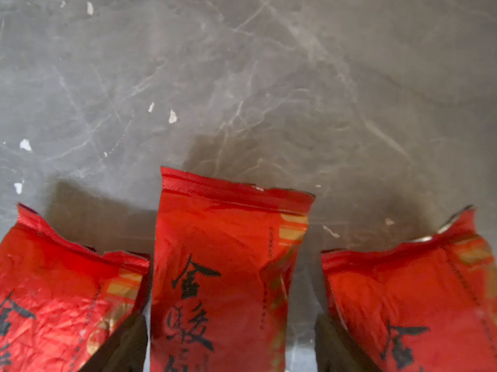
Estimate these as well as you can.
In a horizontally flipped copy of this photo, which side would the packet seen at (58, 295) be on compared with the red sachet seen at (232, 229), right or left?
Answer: Right.
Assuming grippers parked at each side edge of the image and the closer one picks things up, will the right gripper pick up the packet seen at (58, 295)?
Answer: No.
